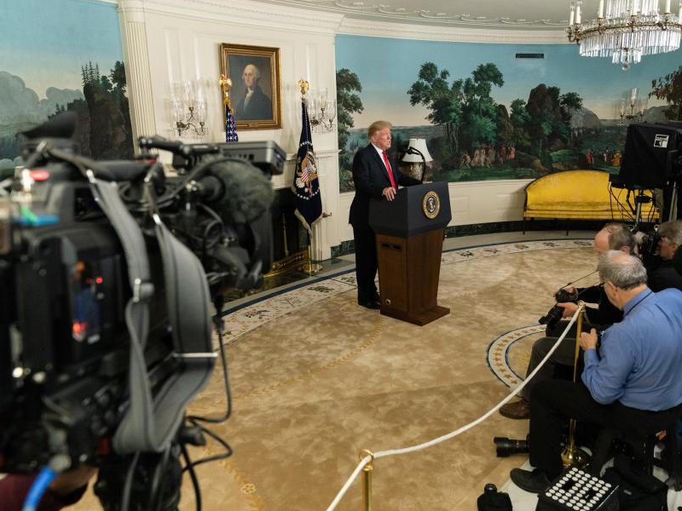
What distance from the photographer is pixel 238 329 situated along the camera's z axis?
17.6 ft

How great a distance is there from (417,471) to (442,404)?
815 millimetres

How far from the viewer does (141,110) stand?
5.49 metres

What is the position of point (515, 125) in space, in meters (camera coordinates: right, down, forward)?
(3.14, -2.34, 9.66)

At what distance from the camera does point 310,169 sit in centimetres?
702

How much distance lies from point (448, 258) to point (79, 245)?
727 cm

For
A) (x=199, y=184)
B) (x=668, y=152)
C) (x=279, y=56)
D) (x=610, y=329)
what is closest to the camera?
(x=199, y=184)

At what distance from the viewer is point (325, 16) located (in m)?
7.20

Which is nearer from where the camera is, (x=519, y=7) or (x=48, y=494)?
(x=48, y=494)

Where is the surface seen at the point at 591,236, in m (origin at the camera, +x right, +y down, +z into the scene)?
(4.32, -0.33, 9.19)

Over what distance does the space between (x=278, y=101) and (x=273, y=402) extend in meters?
4.20

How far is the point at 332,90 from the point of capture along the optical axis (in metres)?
7.55

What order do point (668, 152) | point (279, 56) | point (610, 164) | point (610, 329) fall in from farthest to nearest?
point (610, 164) > point (279, 56) > point (668, 152) > point (610, 329)

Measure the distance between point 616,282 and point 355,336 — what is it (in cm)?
281

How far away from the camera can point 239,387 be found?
4.22 metres

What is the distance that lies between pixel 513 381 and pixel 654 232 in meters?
1.59

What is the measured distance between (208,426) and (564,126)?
8.57 m

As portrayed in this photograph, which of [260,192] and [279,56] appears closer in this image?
[260,192]

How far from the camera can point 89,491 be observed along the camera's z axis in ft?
10.3

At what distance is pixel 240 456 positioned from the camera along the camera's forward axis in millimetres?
3342

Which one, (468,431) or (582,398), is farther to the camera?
(468,431)

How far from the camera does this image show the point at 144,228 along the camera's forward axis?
3.82ft

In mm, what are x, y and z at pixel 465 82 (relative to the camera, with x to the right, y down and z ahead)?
(2147, -2978, 9259)
